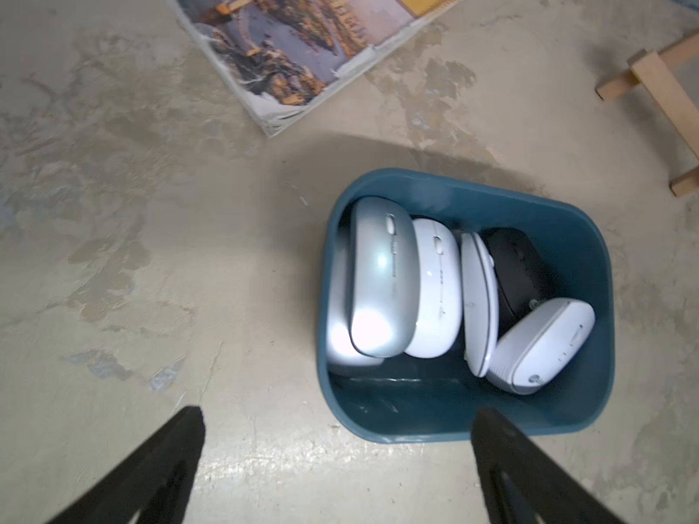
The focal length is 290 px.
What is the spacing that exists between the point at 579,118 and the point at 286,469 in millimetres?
457

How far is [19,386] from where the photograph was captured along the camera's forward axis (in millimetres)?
176

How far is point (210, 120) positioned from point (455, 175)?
22.2 centimetres

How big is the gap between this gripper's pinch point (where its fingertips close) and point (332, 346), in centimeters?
11.2

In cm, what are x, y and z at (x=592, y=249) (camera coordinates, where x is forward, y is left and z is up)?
(25.5, -20.6, 1.0)

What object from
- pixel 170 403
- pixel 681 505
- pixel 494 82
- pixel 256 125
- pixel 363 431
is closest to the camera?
pixel 363 431

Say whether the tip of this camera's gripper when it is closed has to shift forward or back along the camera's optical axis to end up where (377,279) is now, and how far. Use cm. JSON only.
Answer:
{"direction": "forward", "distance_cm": 10.6}

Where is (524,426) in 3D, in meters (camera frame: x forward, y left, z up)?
(0.227, -0.131, -0.115)

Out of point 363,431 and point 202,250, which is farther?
point 202,250

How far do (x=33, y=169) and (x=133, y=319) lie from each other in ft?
0.36

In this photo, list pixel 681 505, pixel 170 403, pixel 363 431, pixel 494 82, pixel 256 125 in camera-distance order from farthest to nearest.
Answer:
pixel 681 505
pixel 494 82
pixel 256 125
pixel 170 403
pixel 363 431

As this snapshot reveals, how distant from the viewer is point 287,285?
0.23 m

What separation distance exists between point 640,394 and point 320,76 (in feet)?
1.55

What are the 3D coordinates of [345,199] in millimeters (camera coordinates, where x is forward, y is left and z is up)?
(186, 3, 38)

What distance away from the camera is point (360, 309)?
0.20m

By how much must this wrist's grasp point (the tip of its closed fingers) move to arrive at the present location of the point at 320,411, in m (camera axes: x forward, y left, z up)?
(0.138, 0.022, -0.063)

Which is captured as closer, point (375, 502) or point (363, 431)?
point (363, 431)

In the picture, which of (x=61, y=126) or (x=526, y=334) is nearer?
(x=61, y=126)

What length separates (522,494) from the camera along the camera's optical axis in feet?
0.25

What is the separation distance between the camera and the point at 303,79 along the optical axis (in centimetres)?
22.9

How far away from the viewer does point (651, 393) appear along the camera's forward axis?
35.7 cm

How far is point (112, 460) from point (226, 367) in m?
0.08

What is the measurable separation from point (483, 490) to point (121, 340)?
0.22 m

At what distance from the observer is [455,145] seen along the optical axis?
0.29 metres

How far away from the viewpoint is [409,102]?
0.908 feet

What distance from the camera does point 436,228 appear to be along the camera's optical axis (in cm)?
25.1

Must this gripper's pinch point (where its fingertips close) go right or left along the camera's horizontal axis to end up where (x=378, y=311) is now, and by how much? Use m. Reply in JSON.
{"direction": "right", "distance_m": 0.022}
